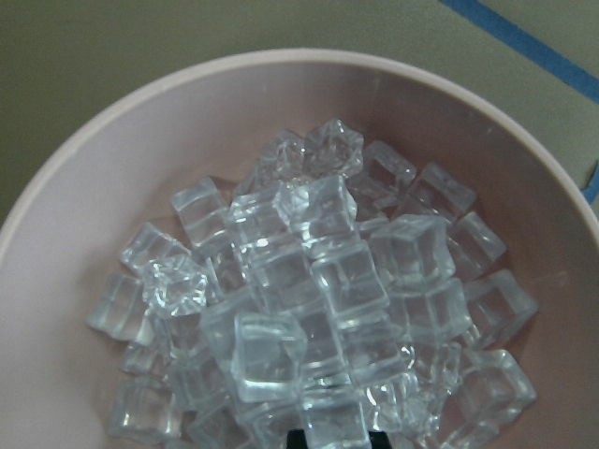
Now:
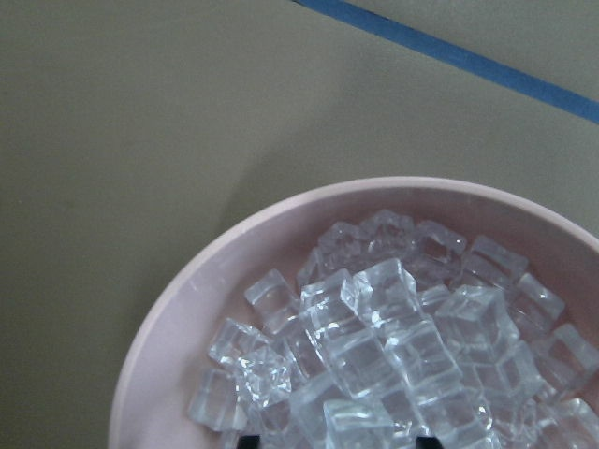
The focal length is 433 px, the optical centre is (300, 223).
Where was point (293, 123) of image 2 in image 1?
[253, 30]
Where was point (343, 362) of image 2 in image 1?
[266, 282]
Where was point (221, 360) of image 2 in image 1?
[133, 266]
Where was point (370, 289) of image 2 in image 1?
[306, 205]
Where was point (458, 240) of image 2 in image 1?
[407, 170]
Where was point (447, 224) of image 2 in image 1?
[399, 147]
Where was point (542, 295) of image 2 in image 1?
[484, 236]
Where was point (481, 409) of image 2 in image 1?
[405, 349]
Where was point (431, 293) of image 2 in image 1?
[372, 222]
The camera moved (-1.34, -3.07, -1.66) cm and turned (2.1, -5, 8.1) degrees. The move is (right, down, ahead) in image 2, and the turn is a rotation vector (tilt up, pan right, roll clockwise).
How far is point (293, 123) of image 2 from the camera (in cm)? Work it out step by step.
Same point in image 1: (253, 30)
Lens distortion: small
Without the rotation = (253, 30) rotated by (-2.1, 5, -8.1) degrees = (266, 56)
Disparity in y = 56 - 123 = -67 px
Pixels from centre = 56 - 223 = -167 px
Depth = (focal length * move down - pixels from centre * move ahead) / disparity = (433 * (-3.07) - (-167) * (-1.66)) / (-67) = (-1329.31 - 277.22) / (-67) = -1606.53 / (-67) = 24.0 cm
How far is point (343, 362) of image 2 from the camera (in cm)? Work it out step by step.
Same point in image 1: (266, 282)
Lens distortion: small
Without the rotation = (266, 282) rotated by (-2.1, 5, -8.1) degrees = (313, 300)
Disparity in y = 300 - 362 = -62 px
Pixels from centre = 300 - 223 = 77 px
Depth = (focal length * move down - pixels from centre * move ahead) / disparity = (433 * (-3.07) - 77 * (-1.66)) / (-62) = (-1329.31 - (-127.82)) / (-62) = -1201.49 / (-62) = 19.4 cm
